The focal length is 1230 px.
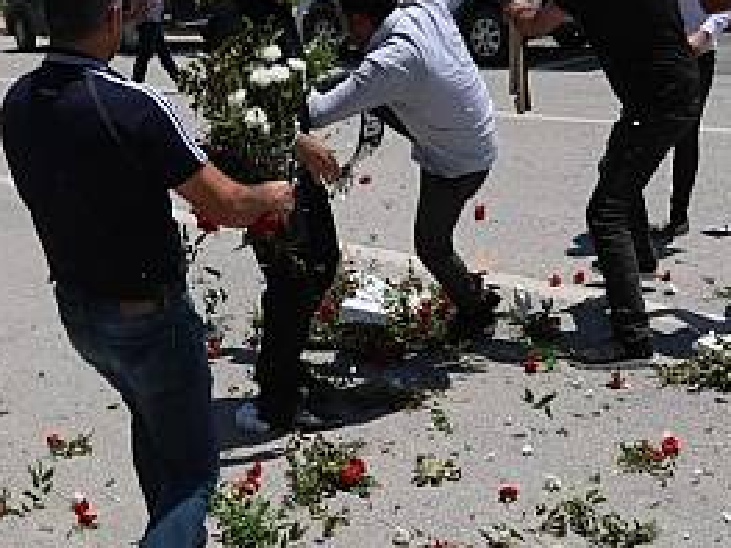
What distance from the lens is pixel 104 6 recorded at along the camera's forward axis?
3039 mm

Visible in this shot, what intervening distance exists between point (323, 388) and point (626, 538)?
1.55m

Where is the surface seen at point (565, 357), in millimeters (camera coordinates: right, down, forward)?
(861, 367, 5477)

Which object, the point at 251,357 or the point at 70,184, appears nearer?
the point at 70,184

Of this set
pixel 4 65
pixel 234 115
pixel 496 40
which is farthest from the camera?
pixel 4 65

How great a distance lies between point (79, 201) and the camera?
3.03 m

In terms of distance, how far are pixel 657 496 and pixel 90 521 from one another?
1929mm

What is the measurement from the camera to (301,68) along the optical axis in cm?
415

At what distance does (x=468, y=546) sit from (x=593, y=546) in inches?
15.1

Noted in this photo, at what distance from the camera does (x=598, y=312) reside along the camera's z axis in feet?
19.9

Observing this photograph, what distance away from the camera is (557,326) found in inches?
227

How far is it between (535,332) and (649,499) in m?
1.58

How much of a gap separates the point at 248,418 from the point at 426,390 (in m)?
0.79

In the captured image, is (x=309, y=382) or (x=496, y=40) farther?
(x=496, y=40)

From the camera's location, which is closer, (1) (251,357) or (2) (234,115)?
(2) (234,115)

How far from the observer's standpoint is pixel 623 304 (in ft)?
17.7

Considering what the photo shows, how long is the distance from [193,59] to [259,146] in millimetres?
561

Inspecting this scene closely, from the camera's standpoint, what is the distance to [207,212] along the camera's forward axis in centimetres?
318

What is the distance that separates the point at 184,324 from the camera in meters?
3.27

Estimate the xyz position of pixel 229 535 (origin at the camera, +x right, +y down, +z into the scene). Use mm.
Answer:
(-455, 876, 4064)

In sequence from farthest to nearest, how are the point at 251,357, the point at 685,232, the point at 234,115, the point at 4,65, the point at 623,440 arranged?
the point at 4,65 → the point at 685,232 → the point at 251,357 → the point at 623,440 → the point at 234,115

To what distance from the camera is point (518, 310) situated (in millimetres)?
6050

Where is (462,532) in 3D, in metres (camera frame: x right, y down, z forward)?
(0.32, 0.85, 4.07)
